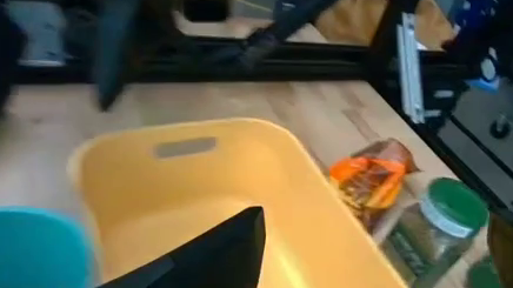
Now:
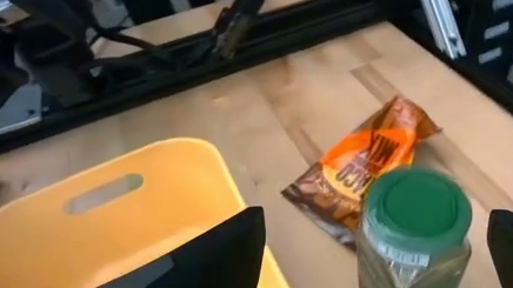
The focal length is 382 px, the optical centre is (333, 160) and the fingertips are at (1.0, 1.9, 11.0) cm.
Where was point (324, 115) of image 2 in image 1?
[322, 138]
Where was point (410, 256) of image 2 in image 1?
[458, 229]
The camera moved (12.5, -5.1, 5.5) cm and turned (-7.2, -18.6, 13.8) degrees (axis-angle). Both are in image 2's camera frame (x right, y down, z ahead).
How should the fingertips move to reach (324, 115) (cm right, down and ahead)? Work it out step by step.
In image 1: (322, 138)
Lens distortion: small
Corrected for the turn = (322, 138) rotated by (7.2, 18.6, -13.8) degrees = (438, 75)
Disparity in x = 438 − 324 = 114 px
Pixels from centre = 438 − 333 = 105 px
Depth = (focal length × move right − pixels from centre × move ahead) ÷ disparity = (382 × 12.5 − 105 × 5.5) ÷ 114 = (4775 − 577.5) ÷ 114 = 4197.5 ÷ 114 = 36.8 cm
Right of the camera = (x − centre x) × depth ÷ focal length = (324 − 333) × 36.8 ÷ 382 = -0.9 cm
Down from the camera = (y − centre y) × depth ÷ focal length = (115 − 160) × 36.8 ÷ 382 = -4.3 cm
From the fingertips = (right, down, depth) − fingertips = (-0.9, -4.3, 36.8) − (1.0, 1.9, 11.0) = (-1.9, -6.2, 25.8) cm
Is that point where the fingertips would close? no
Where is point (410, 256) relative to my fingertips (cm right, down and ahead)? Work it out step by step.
In image 1: (458, 229)
Lens distortion: small
Corrected for the turn = (458, 229) rotated by (7.2, 18.6, -13.8) degrees = (625, 135)
Disparity in x = 625 − 410 = 215 px
Pixels from centre = 625 − 333 = 292 px
Depth = (focal length × move right − pixels from centre × move ahead) ÷ disparity = (382 × 12.5 − 292 × 5.5) ÷ 215 = (4775 − 1606) ÷ 215 = 3169 ÷ 215 = 14.7 cm
Right of the camera = (x − centre x) × depth ÷ focal length = (410 − 333) × 14.7 ÷ 382 = 3.0 cm
Down from the camera = (y − centre y) × depth ÷ focal length = (256 − 160) × 14.7 ÷ 382 = 3.7 cm
From the fingertips = (right, down, depth) − fingertips = (3.0, 3.7, 14.7) − (1.0, 1.9, 11.0) = (2.0, 1.8, 3.7) cm
Is that point where the fingertips would close? no
